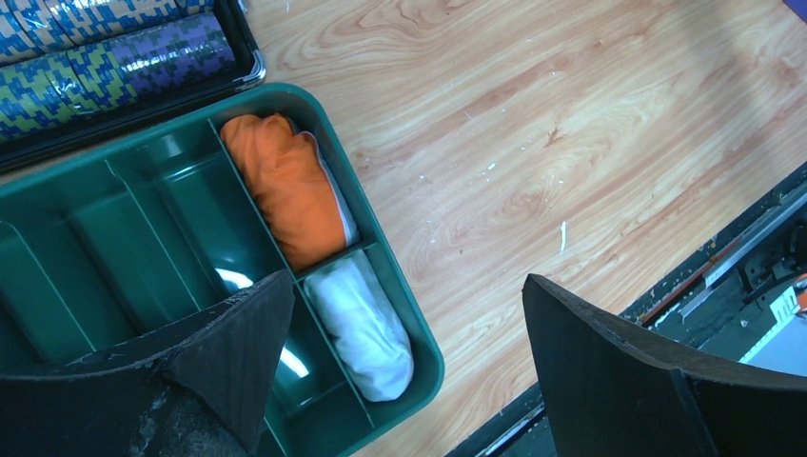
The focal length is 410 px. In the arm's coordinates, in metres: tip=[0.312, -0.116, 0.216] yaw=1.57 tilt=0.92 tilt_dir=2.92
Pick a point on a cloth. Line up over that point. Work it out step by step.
Cloth: at (343, 289)
Spot straight below the gripper: (351, 256)
Error right in the image ≈ -0.004 m
Error up in the image ≈ -0.026 m
Image right, in the arm's axes = (cos(yaw), sin(yaw)) = (cos(1.57), sin(1.57)) = (0.001, 1.000)
Image up, in the arm's axes = (-sin(yaw), cos(yaw)) = (-1.000, 0.001)
Move = error right × image right + error up × image up = -0.004 × (0.001, 1.000) + (-0.026) × (-1.000, 0.001) = (0.026, -0.004) m
Target = tip + move = (0.312, -0.116) + (0.026, -0.004) = (0.338, -0.120) m
Distance to move = √(0.026² + (-0.004)²) = 0.026 m
Lined up before moving (within 0.02 m)? 0.026 ≥ 0.02, so no
